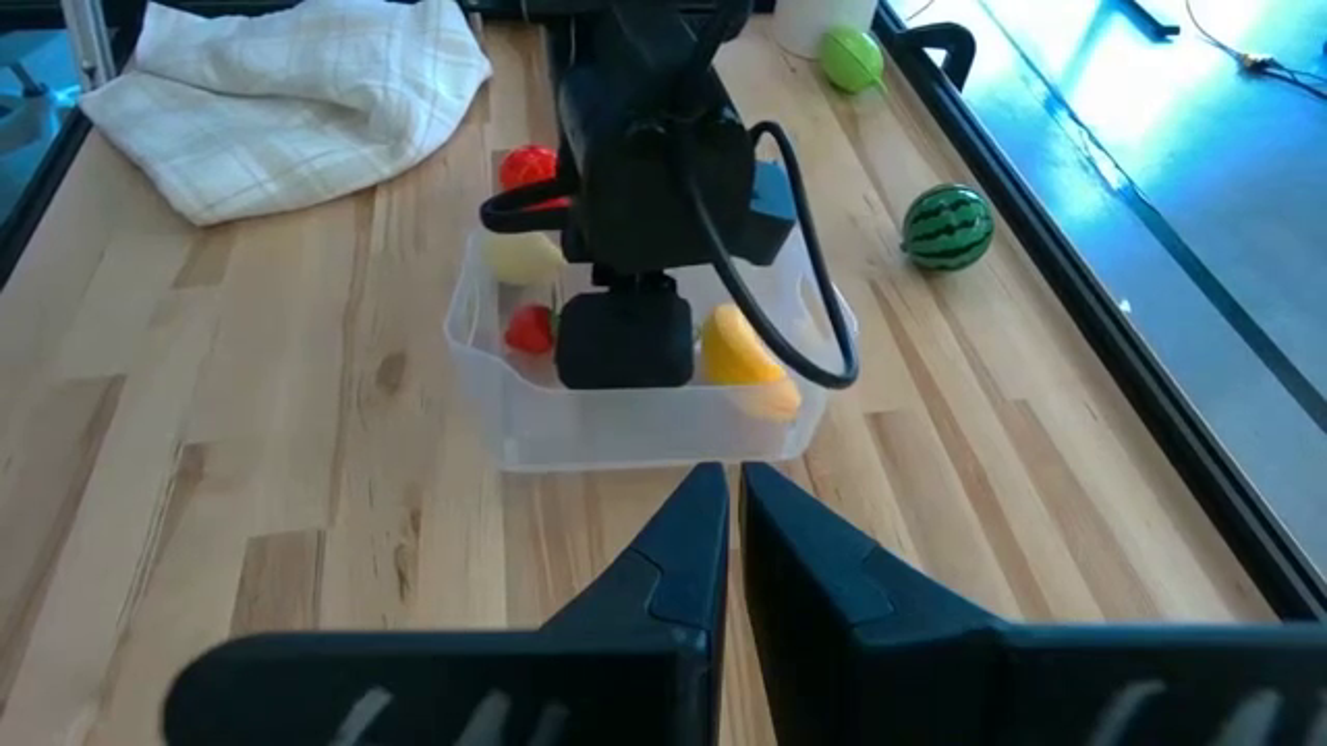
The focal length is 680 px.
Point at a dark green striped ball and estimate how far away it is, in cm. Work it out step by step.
Position in the image: (946, 224)
Edge pixels: (905, 227), (992, 227)
Span in the image = 992 − 905 = 87 px
Actual span ≈ 5.9 cm
Distance = focal length × actual span / span in the image = 680 × 5.9 / 87 = 46.1 cm
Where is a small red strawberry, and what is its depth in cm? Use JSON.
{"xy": [531, 322], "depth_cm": 42.9}
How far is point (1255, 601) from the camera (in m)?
0.378
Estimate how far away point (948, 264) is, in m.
0.491
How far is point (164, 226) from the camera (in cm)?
48.1
